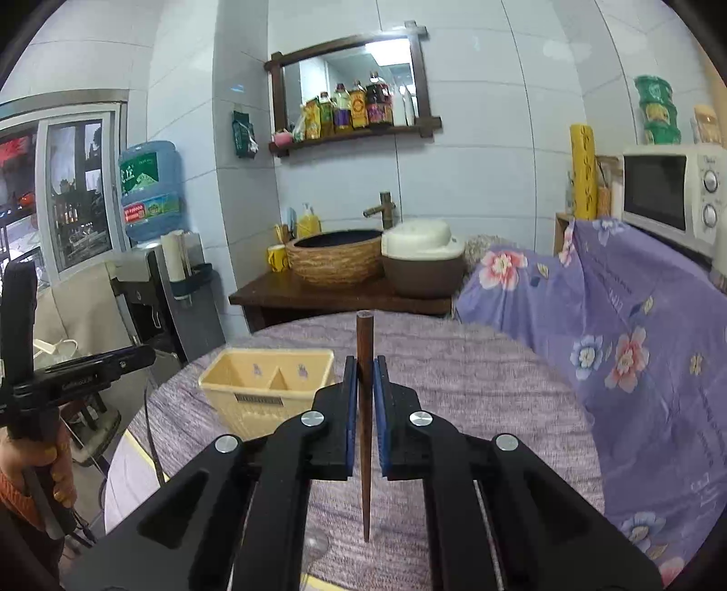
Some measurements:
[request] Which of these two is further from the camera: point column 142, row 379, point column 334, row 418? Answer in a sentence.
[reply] Between point column 142, row 379 and point column 334, row 418, the object deeper in the scene is point column 142, row 379.
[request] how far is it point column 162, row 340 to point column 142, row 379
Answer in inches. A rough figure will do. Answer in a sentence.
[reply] The real-world distance between point column 162, row 340 and point column 142, row 379 is approximately 12 inches.
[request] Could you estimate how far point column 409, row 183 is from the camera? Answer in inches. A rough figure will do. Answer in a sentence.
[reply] Along the camera's viewing axis, point column 409, row 183 is 43 inches out.
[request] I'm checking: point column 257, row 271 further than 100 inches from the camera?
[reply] Nope.
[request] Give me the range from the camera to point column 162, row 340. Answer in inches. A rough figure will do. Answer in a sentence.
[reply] Along the camera's viewing axis, point column 162, row 340 is 36 inches out.
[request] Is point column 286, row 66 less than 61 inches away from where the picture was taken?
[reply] Yep.
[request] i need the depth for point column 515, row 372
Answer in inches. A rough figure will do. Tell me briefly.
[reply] Point column 515, row 372 sits 16 inches from the camera.
